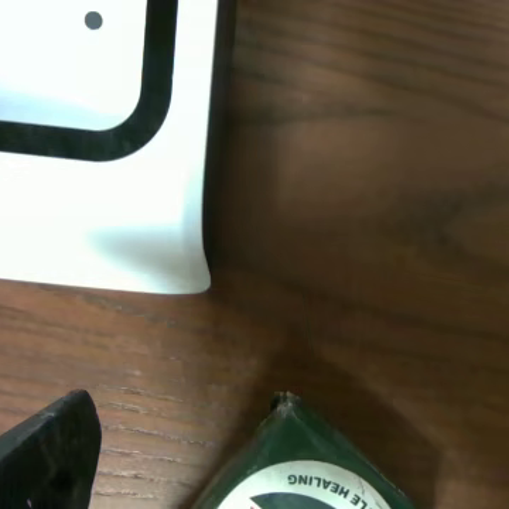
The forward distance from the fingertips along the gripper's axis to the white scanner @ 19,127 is 2.6 centimetres.
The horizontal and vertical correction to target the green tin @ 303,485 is 0.1 centimetres to the right and 3.6 centimetres down.
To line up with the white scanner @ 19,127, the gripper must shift left.
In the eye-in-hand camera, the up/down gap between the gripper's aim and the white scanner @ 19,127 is 5.5 centimetres up.
